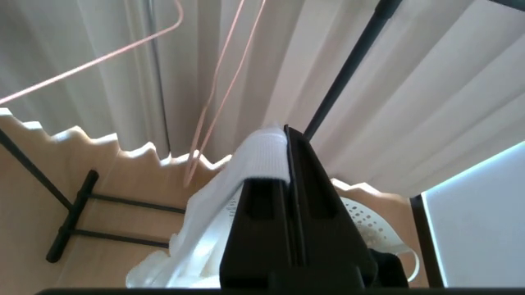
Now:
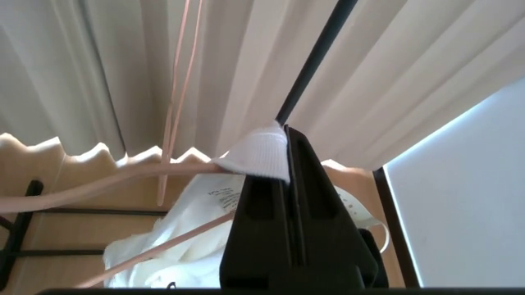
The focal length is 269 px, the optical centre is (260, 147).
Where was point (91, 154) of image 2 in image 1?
[140, 151]
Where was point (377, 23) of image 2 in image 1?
[419, 48]
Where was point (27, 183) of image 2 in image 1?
[86, 172]
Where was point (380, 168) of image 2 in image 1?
[418, 195]
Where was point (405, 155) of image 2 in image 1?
[447, 185]
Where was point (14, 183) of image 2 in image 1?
[76, 169]
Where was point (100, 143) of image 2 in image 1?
[149, 142]
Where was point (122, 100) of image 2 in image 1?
[173, 105]
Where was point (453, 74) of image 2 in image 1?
[503, 104]
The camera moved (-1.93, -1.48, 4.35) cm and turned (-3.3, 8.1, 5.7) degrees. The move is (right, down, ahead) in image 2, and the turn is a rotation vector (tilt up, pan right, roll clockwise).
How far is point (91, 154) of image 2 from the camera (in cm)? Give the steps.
In image 1: (140, 151)
Lens distortion: small
With the camera's turn undone = (140, 151) rotated by (3.3, -8.1, -5.7) degrees = (91, 150)
Disparity in y = 150 - 154 = -4 px, too small to triangulate
Depth ≈ 124.2 cm
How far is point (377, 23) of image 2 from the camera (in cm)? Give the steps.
In image 1: (419, 48)
Lens distortion: small
With the camera's turn undone = (419, 48) rotated by (3.3, -8.1, -5.7) degrees = (364, 24)
Disparity in x = 364 - 377 = -13 px
Pixels from centre = 364 - 260 = 104 px
Depth = (focal length × move right - pixels from centre × move ahead) / disparity = (269 × (-1.93) - 104 × 4.35) / (-13) = (-519.17 - 452.4) / (-13) = -971.57 / (-13) = 74.7 cm
